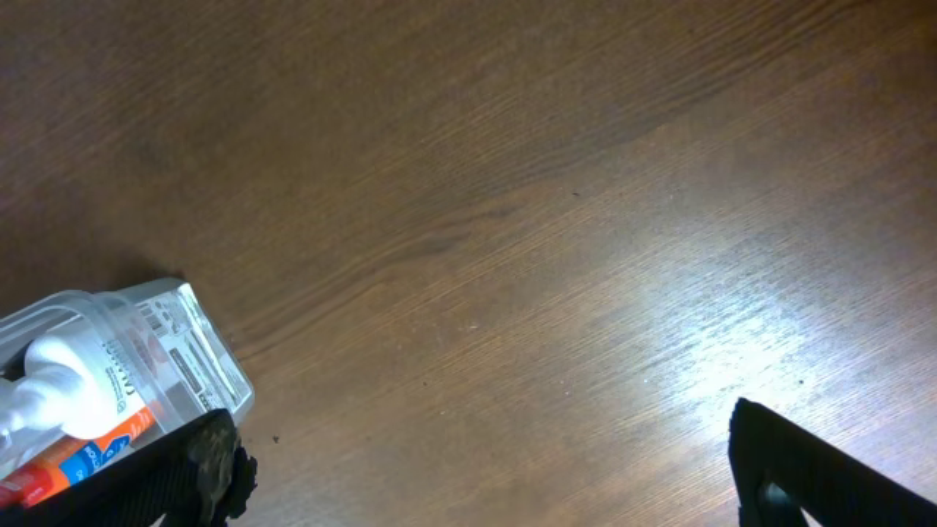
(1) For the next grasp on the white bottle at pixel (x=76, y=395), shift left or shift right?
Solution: left
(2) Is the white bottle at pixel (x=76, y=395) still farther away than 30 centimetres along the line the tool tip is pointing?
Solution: No.
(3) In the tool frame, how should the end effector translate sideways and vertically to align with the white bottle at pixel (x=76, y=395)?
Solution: 20.2 centimetres left; 9.3 centimetres down.
